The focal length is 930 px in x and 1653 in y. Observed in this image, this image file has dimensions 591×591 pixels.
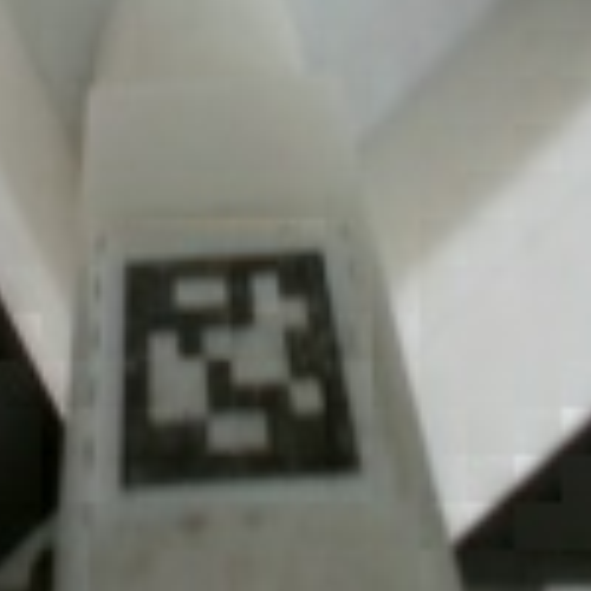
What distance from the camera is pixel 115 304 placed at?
0.080 m

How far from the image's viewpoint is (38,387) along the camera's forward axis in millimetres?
157

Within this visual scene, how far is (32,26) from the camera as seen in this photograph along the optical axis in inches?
5.33

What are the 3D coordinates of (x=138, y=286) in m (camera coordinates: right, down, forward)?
(-0.014, 0.000, 0.082)

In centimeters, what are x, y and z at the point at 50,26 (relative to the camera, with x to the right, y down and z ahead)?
(-3.7, -2.3, 13.6)

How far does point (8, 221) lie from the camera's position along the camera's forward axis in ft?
0.379

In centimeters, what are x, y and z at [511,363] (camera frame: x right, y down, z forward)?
(3.0, 0.5, 13.5)

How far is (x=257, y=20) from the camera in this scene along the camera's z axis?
0.389 ft

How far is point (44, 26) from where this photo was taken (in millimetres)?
136

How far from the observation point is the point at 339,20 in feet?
0.472

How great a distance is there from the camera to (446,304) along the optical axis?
131 mm

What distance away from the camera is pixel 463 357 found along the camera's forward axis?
0.134 m
